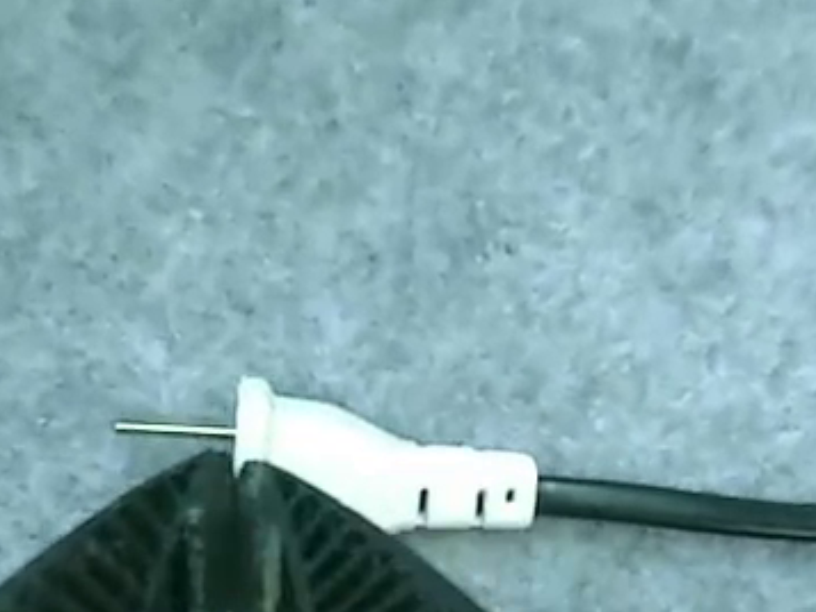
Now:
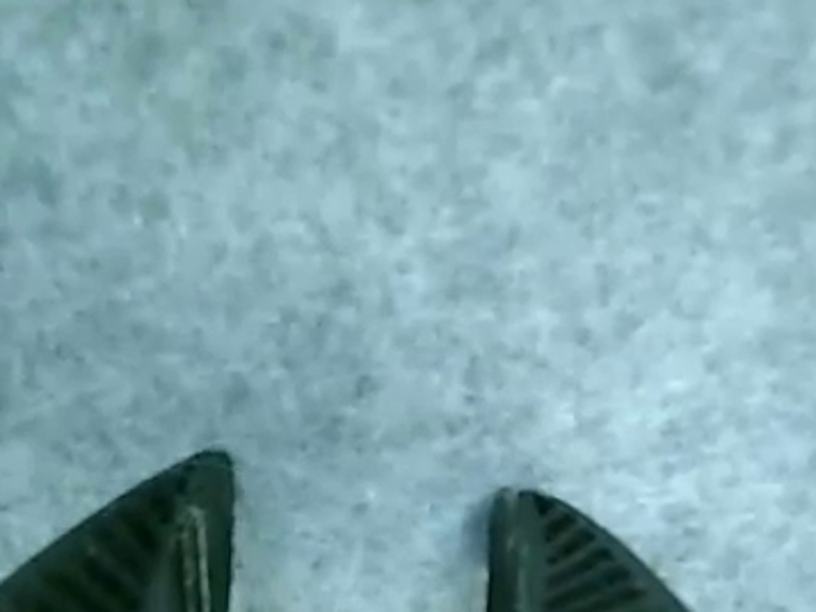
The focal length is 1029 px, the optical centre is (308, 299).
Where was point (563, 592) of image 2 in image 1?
on the gripper
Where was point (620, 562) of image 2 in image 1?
on the gripper
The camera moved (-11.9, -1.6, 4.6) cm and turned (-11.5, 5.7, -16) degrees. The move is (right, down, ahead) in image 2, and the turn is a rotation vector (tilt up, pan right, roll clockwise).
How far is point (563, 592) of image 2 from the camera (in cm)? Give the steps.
Match in image 1: it moves with the camera, so can't triangulate
Depth by eye ≈ 10.3 cm
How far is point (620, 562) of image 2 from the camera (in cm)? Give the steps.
Match in image 1: it moves with the camera, so can't triangulate
Depth by eye ≈ 10.6 cm
